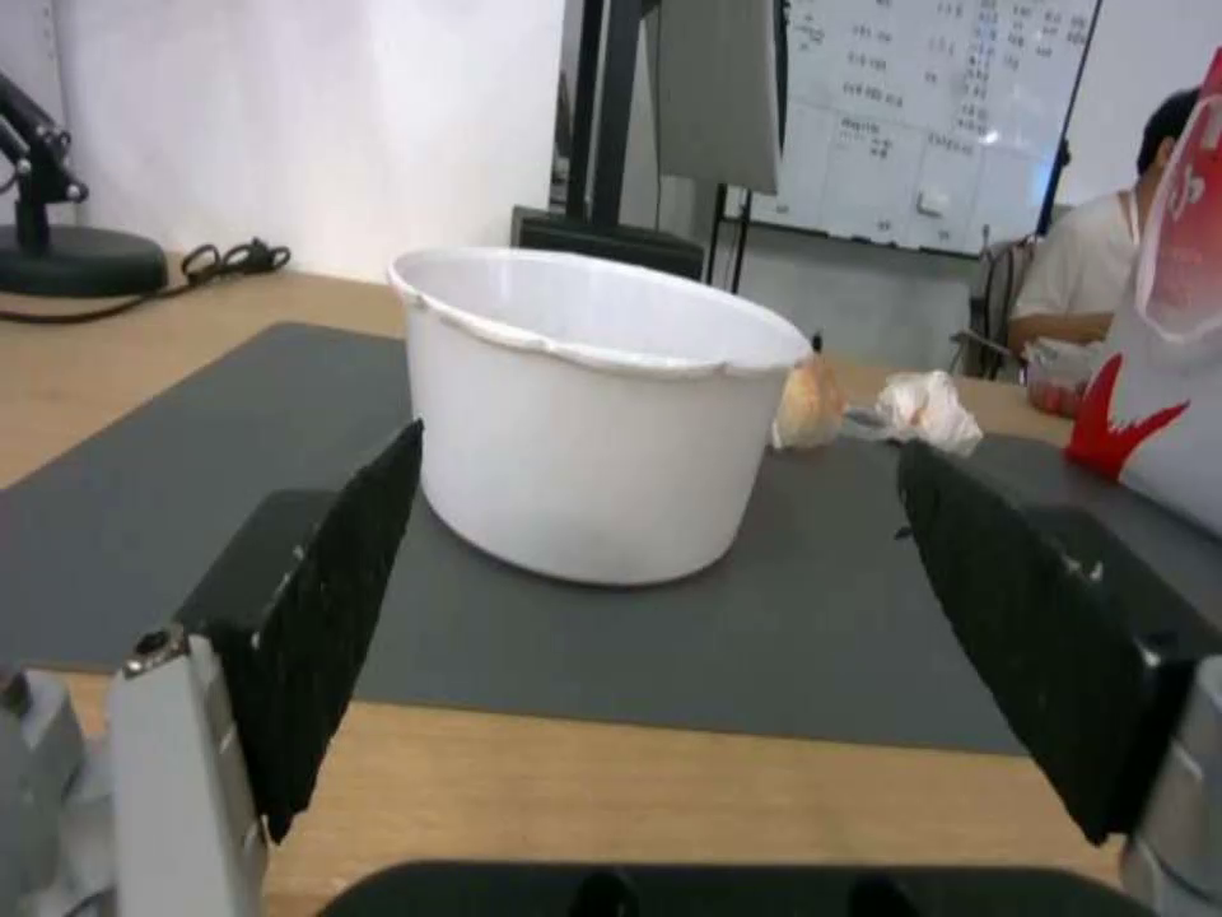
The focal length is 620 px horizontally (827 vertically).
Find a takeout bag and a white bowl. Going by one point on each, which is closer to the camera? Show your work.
Takeout bag: pixel (1179, 344), depth ≈ 47.5 cm
White bowl: pixel (587, 408), depth ≈ 24.7 cm
Comparison: 24.7 < 47.5
Closer: white bowl
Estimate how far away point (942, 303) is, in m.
3.23
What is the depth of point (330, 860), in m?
0.17
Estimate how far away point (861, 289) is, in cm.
316.2
